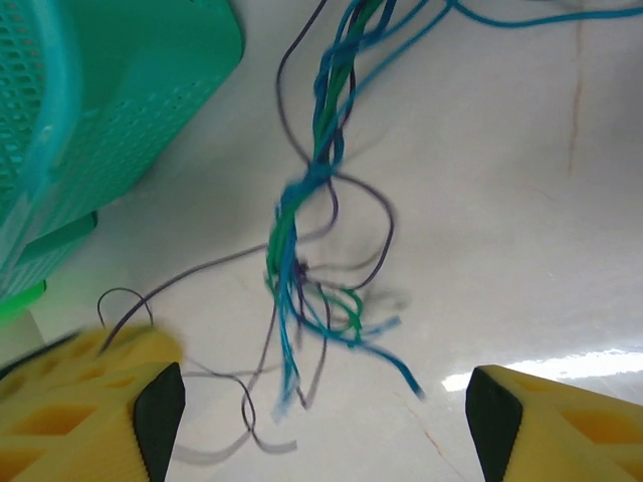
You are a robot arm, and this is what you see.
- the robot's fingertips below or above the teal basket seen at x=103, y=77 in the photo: Below.
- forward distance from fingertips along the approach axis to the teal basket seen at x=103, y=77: 2.5 in.
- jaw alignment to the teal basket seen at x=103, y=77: 2.7 in left; 2.5 in up.
